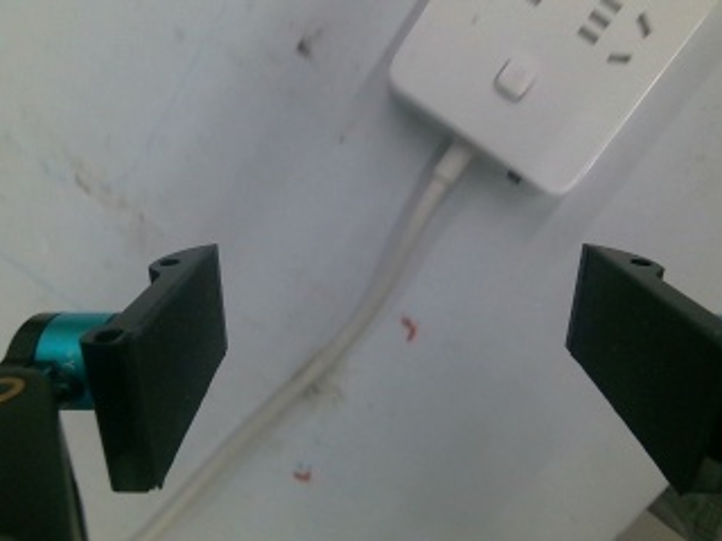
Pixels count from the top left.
Point (x=359, y=490) appears at a camera distance of 24.9 centimeters.
In the real scene, point (x=565, y=503) and point (x=41, y=384) are separated by 24.7 centimeters, point to point.
Point (x=247, y=359) lies at roughly 24.2 centimeters from the camera.
